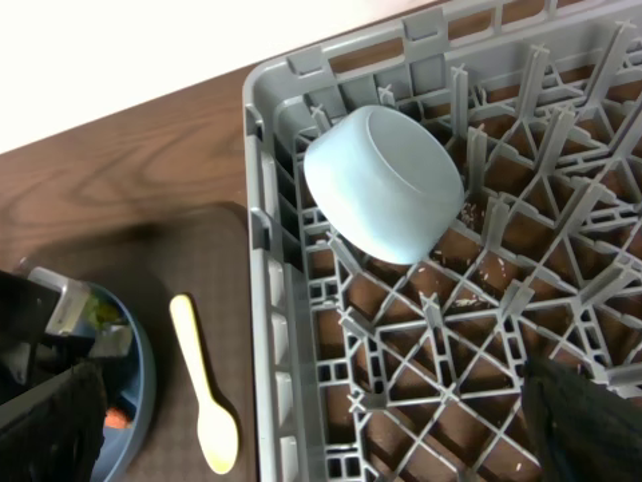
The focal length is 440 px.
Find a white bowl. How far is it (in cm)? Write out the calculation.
Location: (384, 182)
Edge pixels: (330, 129), (439, 237)
Size in the image = √((439 - 330)² + (237 - 129)²) = 153 px
Actual size ≈ 10.4 cm
Depth = focal length × actual size / size in the image = 440 × 10.4 / 153 = 29.9 cm
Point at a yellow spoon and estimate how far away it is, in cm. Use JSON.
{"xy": [216, 426], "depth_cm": 35.5}
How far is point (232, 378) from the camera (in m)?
0.373
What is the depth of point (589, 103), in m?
0.345
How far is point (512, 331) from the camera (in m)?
0.311
